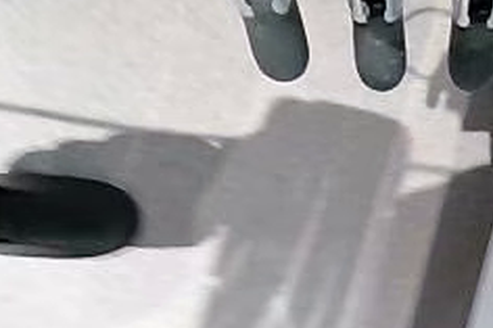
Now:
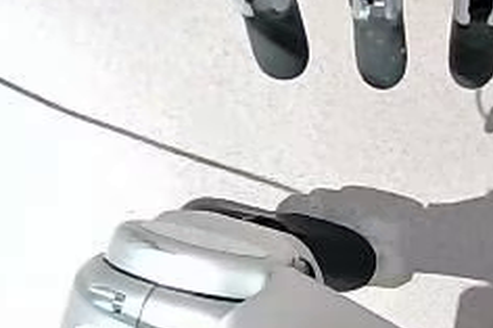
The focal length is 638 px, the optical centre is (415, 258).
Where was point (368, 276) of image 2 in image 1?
[133, 239]
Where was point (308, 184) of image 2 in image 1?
[33, 144]
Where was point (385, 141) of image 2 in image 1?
[120, 79]
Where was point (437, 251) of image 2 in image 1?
[217, 198]
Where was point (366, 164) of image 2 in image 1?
[103, 109]
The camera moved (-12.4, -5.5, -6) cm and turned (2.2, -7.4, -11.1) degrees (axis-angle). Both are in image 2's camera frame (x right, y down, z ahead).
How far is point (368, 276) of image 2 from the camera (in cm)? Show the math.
Match in image 1: (133, 239)
Lens distortion: small
With the camera's turn undone = (133, 239) rotated by (-2.2, 7.4, 11.1) degrees = (233, 220)
Parallax in x = 233 - 368 = -135 px
Pixels from centre = 233 - 415 = -182 px
Depth = (focal length * move right - pixels from centre * move ahead) / parallax = (638 * (-12.4) - (-182) * (-6)) / (-135) = (-7911.2 - 1092) / (-135) = -9003.2 / (-135) = 66.7 cm
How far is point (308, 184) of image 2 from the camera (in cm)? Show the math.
Match in image 1: (33, 144)
Lens distortion: too large to triangulate
Estimated depth ~ 67.2 cm
